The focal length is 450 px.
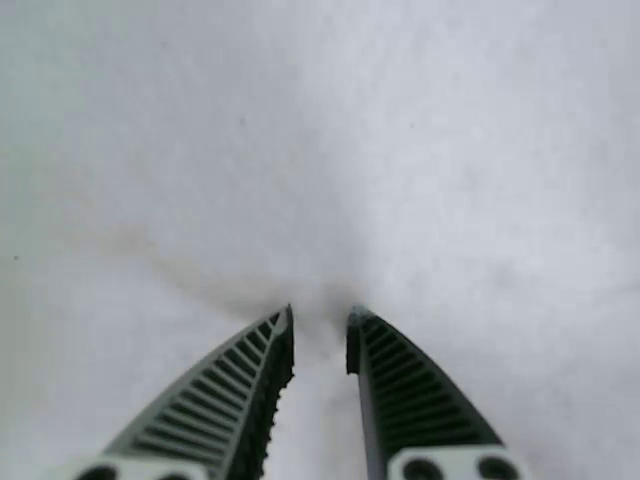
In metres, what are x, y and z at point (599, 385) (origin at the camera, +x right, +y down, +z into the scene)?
(0.085, 0.044, 0.138)

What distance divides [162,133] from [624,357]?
0.145m

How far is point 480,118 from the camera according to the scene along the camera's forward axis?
0.112 metres

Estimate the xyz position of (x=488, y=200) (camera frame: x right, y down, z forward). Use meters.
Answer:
(0.044, -0.011, 0.119)

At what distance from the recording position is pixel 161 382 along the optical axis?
0.138 meters

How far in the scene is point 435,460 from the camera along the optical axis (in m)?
0.072

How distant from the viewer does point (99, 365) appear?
13.4cm

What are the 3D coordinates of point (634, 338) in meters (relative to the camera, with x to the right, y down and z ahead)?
(0.092, 0.028, 0.133)

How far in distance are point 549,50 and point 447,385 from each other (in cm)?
8.1

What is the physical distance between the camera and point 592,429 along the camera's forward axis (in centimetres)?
14.3

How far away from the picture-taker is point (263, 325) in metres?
0.117

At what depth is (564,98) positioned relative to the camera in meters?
0.111

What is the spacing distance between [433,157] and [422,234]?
0.021m

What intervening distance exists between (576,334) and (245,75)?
0.381 ft

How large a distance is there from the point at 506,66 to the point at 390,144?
0.106 ft

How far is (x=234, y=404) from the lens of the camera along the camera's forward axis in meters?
0.091

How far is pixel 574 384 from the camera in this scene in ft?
0.450

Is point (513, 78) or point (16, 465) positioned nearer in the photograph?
point (513, 78)

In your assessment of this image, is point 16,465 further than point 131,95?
Yes

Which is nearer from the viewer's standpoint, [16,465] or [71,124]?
[71,124]

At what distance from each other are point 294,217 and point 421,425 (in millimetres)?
60
